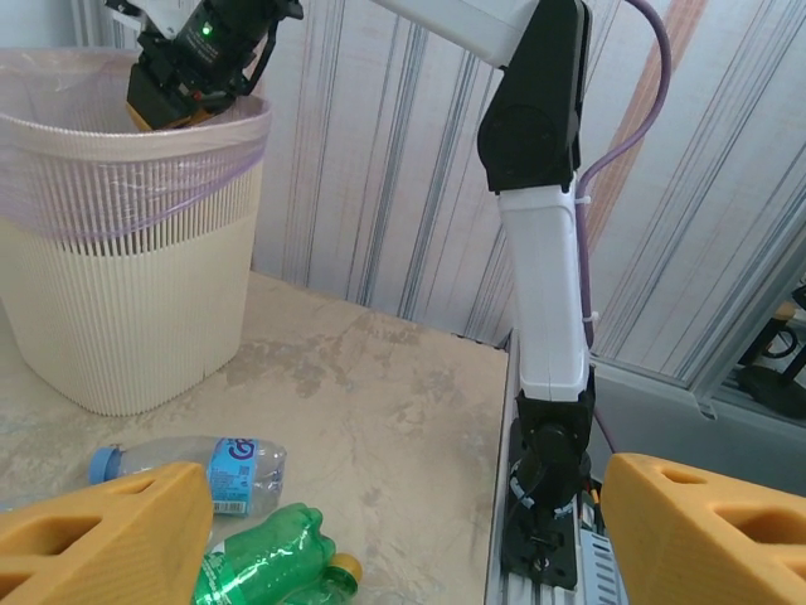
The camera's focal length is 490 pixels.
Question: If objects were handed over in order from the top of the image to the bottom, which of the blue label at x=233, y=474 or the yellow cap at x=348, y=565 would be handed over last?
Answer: the yellow cap

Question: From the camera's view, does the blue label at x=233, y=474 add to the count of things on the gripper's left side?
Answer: yes

